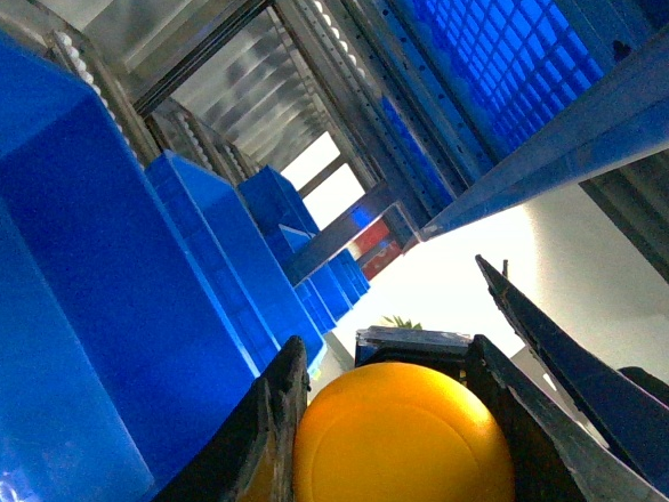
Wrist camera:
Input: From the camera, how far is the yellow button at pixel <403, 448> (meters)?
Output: 0.072 meters.
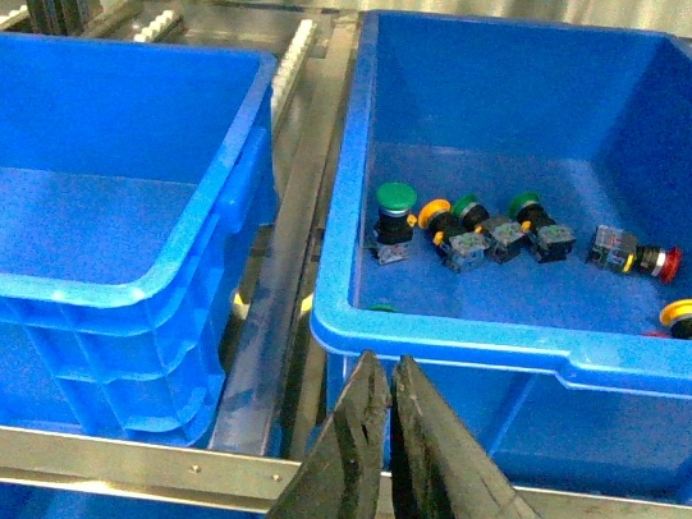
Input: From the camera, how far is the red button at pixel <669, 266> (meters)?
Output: 0.513 meters.
